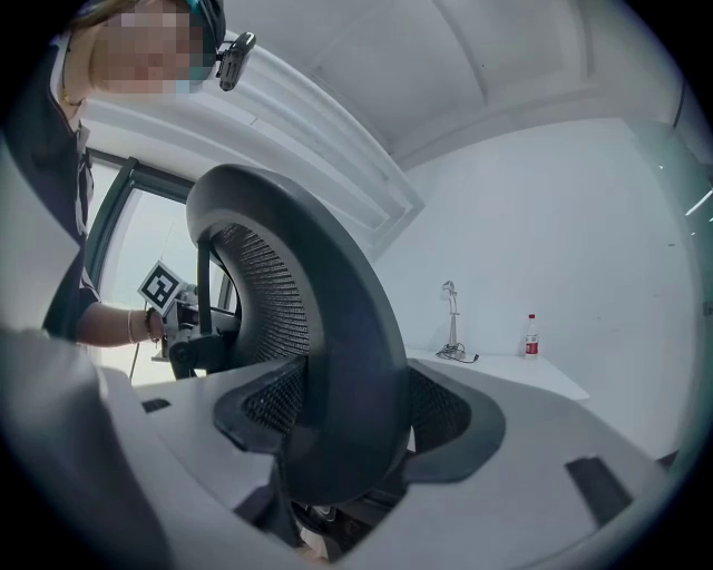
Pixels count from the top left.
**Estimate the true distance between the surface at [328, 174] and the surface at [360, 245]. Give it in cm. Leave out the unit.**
65.7

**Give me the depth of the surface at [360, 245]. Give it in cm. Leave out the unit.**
149.6

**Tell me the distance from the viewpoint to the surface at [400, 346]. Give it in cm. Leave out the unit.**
8.4

